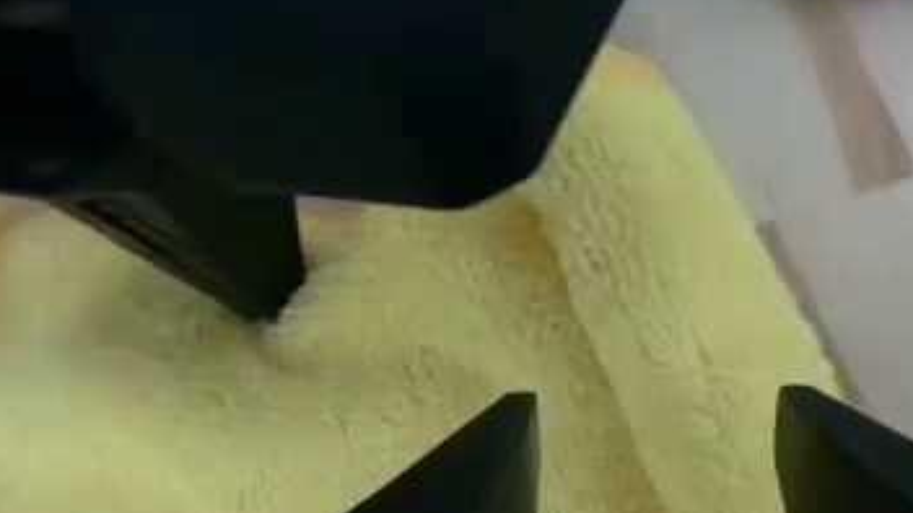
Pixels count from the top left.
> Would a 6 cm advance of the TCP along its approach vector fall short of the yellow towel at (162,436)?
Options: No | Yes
No
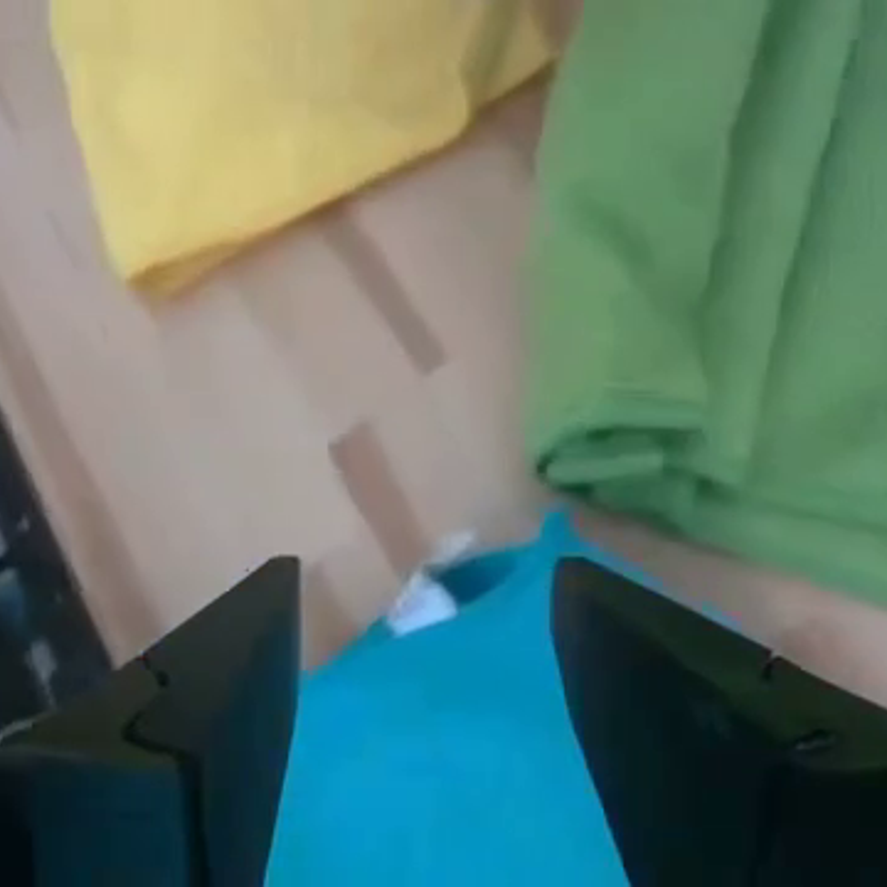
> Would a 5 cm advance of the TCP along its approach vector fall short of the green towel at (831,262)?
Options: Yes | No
Yes
